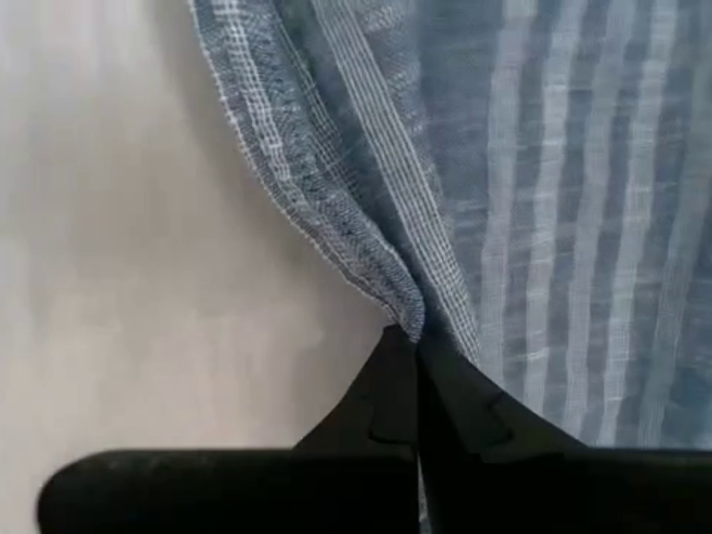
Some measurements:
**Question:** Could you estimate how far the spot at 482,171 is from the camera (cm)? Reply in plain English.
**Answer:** The depth of the spot at 482,171 is 12.8 cm.

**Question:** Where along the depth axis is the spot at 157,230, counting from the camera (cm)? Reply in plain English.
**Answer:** The z-distance from the camera to the spot at 157,230 is 10.1 cm.

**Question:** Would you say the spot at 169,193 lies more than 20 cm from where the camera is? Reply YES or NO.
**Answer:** NO

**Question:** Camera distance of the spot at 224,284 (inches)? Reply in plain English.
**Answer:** The camera is separated from the spot at 224,284 by 4.3 in.

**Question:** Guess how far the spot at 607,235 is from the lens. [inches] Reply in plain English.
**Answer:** Measured from the camera, the spot at 607,235 is 5.8 in away.

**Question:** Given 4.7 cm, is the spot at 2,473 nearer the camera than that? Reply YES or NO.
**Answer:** NO

